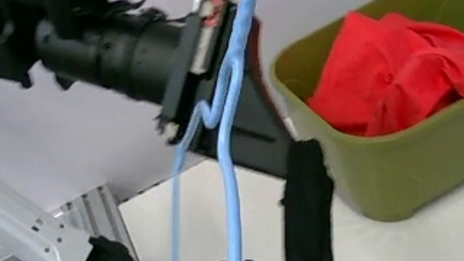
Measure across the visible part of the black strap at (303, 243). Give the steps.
Physical span ≈ 3.2 cm
Endpoints: (284, 245), (332, 242)
Span in the image = √((332 - 284)² + (245 - 242)²) = 48 px
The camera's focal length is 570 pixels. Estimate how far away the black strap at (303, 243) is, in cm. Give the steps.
Depth = focal length · physical span / span in the image = 570 · 3.2 / 48 = 38.0 cm
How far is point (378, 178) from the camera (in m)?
0.686
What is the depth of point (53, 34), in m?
0.385
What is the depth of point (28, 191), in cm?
93.1
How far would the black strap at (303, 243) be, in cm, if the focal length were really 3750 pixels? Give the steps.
Depth = focal length · physical span / span in the image = 3750 · 3.2 / 48 = 250.0 cm
